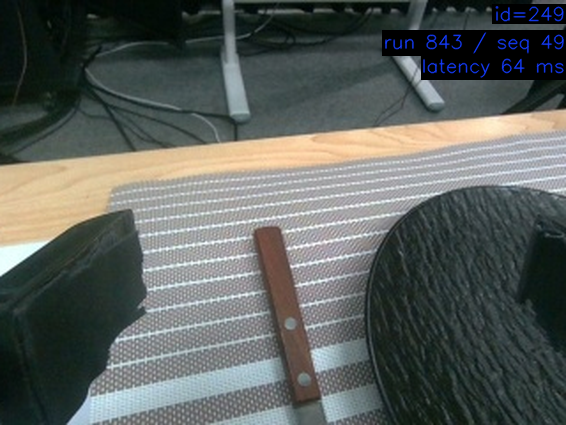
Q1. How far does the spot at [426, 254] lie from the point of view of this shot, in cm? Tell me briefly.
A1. 21.5cm.

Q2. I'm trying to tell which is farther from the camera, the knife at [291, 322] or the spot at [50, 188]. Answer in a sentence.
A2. The spot at [50, 188] lies farther out.

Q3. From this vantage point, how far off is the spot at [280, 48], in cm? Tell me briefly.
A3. 175.0cm or so.

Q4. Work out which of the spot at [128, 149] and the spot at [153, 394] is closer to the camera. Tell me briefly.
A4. Should be the spot at [153, 394].

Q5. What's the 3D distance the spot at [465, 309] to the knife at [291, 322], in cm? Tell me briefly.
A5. Best guess: 9.3cm.

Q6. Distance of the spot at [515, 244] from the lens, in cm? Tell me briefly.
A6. Roughly 22.7cm.

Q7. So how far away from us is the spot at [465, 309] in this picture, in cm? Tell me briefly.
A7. Close to 20.0cm.

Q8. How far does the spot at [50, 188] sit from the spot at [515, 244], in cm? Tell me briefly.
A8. Just about 31.8cm.

